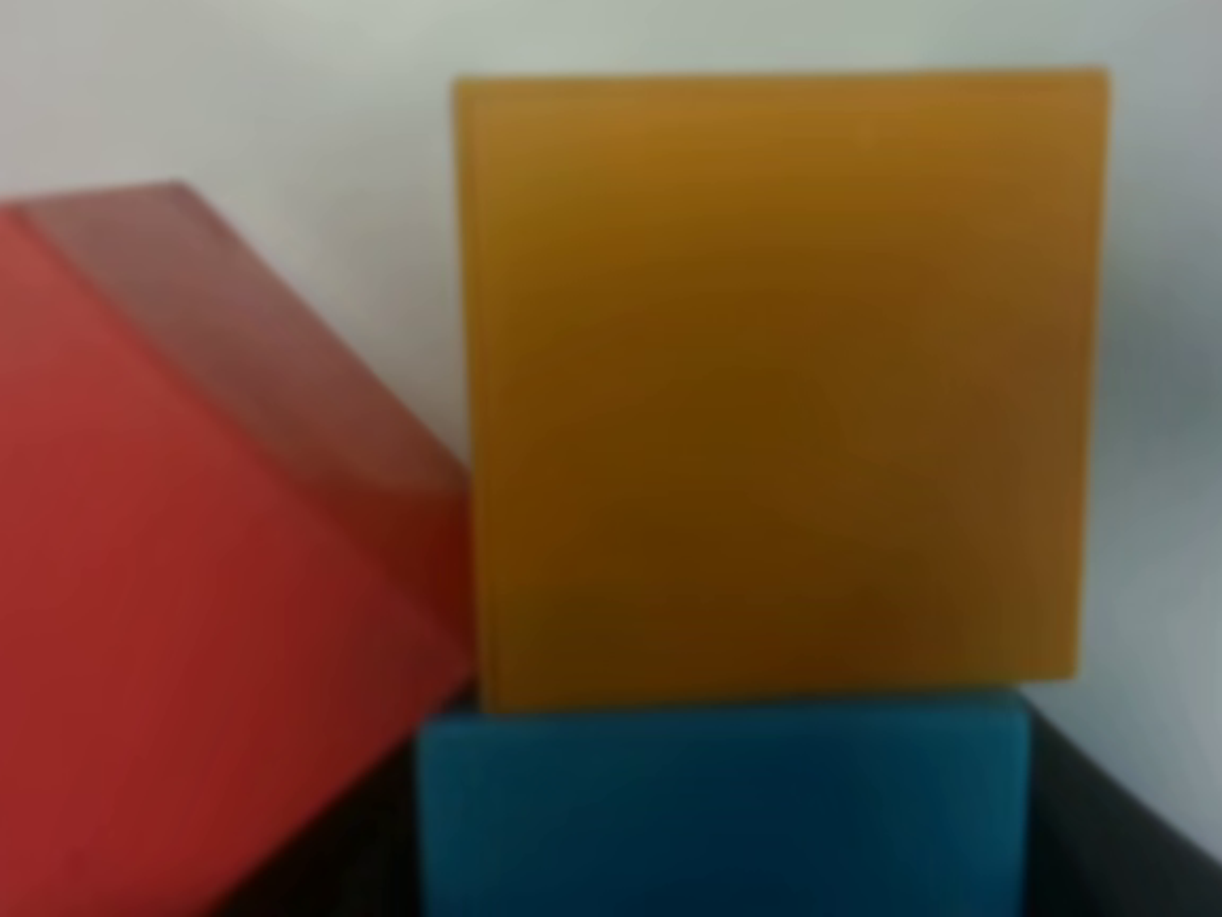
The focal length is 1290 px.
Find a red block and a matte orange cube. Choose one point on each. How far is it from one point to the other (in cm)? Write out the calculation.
Red block: at (158, 735), depth ≈ 9.4 cm
Matte orange cube: at (779, 310), depth ≈ 8.2 cm
Gap across the image ≈ 5.3 cm
Depth gap = 9.4 - 8.2 = 1.2 cm
Total distance = √(gap across the image² + depth gap²) = √(5.3² + 1.2²) = 5.4 cm
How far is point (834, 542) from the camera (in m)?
0.09
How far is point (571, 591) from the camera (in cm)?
8.4
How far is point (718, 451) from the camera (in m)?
0.08
